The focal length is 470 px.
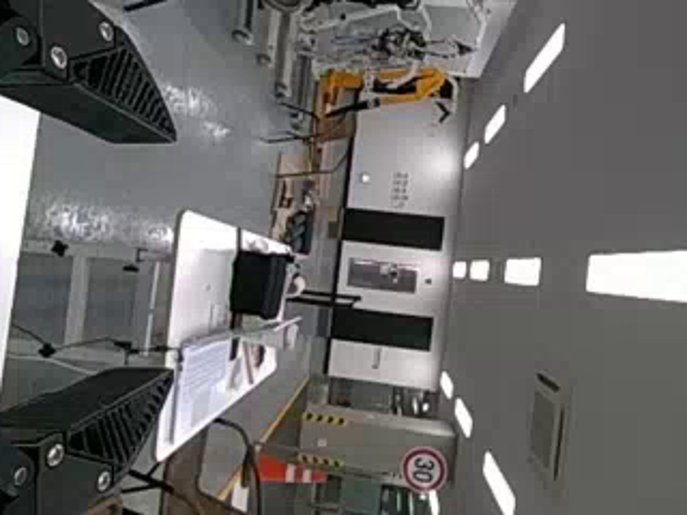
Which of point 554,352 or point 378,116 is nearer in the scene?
point 554,352

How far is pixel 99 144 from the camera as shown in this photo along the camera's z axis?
185.1cm

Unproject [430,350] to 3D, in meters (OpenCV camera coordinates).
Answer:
(1.826, 1.969, 9.828)

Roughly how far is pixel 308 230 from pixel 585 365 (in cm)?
347.3

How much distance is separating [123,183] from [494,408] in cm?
506.3

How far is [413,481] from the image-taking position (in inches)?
184.51

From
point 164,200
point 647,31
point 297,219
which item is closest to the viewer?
point 164,200

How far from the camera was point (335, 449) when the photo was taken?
25.592 ft

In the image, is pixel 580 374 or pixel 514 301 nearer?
pixel 580 374

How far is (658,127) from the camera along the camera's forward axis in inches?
112.05

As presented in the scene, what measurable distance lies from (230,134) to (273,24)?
43.54 inches

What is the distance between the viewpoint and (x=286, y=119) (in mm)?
4711

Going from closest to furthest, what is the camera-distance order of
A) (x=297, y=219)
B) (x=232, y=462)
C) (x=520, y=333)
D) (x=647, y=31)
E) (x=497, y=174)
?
(x=647, y=31) < (x=232, y=462) < (x=520, y=333) < (x=297, y=219) < (x=497, y=174)

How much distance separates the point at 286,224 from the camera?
516.8cm

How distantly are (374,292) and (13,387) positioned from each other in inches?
338.39

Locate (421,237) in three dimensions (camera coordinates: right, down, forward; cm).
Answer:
(164.3, -43.3, 982.5)

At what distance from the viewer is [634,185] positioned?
120.11 inches

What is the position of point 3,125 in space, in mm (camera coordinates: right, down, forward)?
(-362, -141, 484)

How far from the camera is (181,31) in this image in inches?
93.68

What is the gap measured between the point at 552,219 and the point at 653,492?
2656 mm

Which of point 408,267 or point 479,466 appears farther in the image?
point 408,267

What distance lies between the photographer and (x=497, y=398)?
222.33 inches

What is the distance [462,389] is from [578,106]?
4949mm
